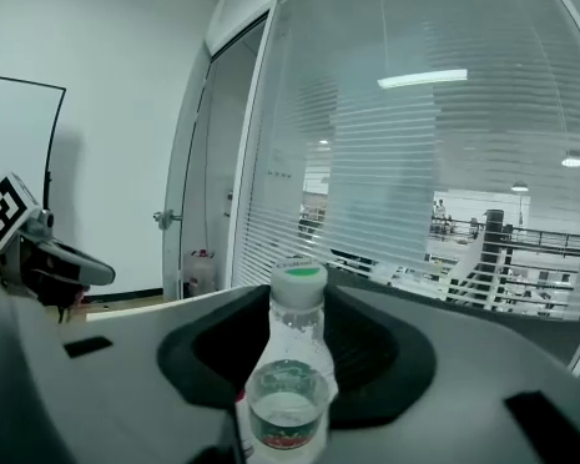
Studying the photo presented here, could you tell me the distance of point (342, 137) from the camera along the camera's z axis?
54.0cm

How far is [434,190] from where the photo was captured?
393 millimetres

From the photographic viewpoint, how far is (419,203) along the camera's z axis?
42.3 centimetres

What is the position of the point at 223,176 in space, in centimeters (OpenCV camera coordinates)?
(-77.7, -62.9, 206.1)

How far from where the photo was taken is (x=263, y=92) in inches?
29.75

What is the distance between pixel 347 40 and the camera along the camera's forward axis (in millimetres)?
448

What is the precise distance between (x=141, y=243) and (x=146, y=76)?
158.2 cm

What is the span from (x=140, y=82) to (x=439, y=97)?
85.13 inches

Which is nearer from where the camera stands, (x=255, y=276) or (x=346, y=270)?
(x=346, y=270)

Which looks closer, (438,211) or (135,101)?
(438,211)

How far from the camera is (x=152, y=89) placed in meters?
1.20

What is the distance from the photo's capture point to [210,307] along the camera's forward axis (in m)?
0.08

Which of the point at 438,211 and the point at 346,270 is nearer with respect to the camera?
the point at 438,211

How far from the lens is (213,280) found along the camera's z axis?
6.630 feet

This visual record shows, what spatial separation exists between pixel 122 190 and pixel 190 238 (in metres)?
0.86

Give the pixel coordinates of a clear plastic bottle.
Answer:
[291,406]

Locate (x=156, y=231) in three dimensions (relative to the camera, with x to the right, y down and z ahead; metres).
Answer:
(-1.294, 0.036, 1.636)

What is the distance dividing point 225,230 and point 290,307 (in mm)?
2090
